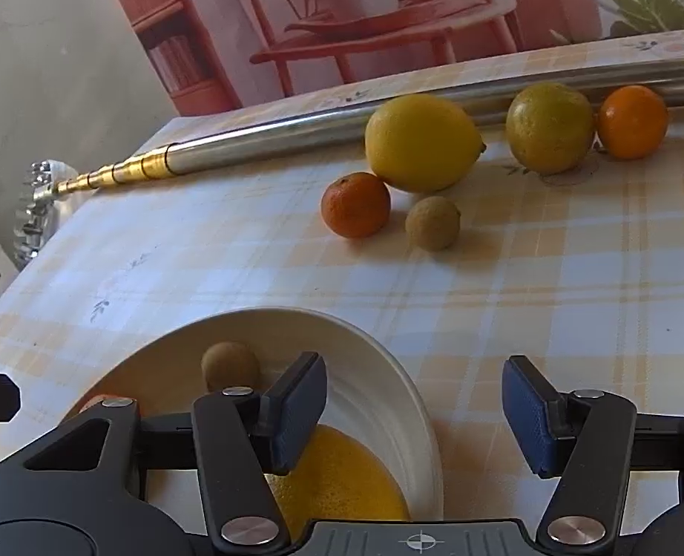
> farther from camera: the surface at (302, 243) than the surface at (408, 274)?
Yes
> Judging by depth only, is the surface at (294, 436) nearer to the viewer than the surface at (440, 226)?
Yes
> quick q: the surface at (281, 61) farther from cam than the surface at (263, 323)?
Yes
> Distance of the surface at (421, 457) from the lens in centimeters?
16.5
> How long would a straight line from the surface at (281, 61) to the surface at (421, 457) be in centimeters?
88.1
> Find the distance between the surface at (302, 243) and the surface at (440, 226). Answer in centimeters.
9.7
